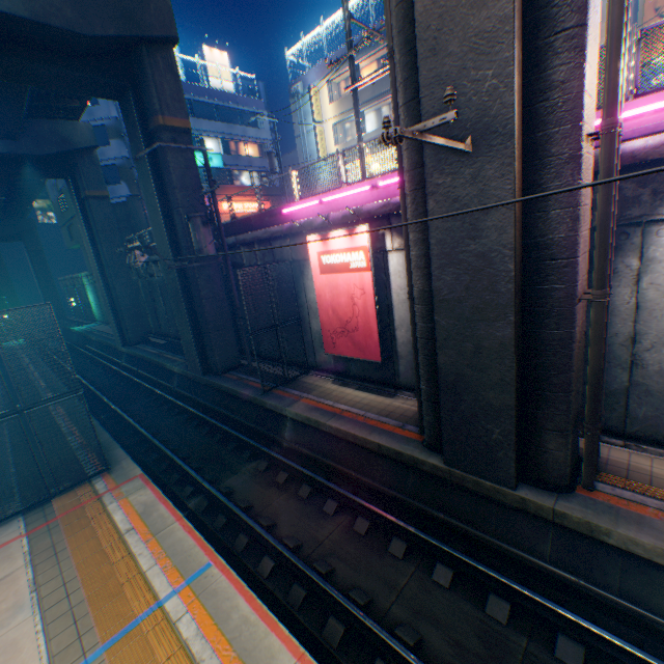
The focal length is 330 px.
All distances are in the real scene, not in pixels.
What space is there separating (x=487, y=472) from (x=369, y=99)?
2567 cm

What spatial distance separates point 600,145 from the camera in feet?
16.6

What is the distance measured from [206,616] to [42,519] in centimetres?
561

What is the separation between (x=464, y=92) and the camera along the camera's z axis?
538 centimetres

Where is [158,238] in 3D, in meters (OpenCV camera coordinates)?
(-8.05, -4.35, 15.38)

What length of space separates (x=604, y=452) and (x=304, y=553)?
702 cm

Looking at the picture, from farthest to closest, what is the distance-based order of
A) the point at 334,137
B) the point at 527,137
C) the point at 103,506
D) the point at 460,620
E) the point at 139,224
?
the point at 139,224, the point at 334,137, the point at 103,506, the point at 460,620, the point at 527,137

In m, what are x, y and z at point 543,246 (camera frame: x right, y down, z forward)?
(3.53, -1.43, 5.55)

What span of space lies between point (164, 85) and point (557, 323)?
16252 millimetres

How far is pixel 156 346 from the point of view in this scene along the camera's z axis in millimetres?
24344

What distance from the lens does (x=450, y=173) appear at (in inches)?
231

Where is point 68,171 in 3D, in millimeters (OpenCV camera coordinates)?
(-17936, -10931, 22641)

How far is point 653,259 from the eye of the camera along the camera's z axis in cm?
638

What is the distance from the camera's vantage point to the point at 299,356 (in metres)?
15.0

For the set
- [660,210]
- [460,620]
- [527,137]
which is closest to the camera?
[527,137]

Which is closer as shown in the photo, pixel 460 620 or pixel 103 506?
pixel 460 620

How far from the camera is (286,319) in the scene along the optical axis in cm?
1351

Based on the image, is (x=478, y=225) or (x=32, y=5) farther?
(x=32, y=5)

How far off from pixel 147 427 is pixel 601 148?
1681 cm

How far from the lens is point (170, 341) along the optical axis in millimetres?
25016

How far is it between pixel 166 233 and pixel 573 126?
14.6m

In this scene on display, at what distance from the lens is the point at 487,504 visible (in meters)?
7.16

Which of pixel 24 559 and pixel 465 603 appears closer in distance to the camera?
pixel 465 603
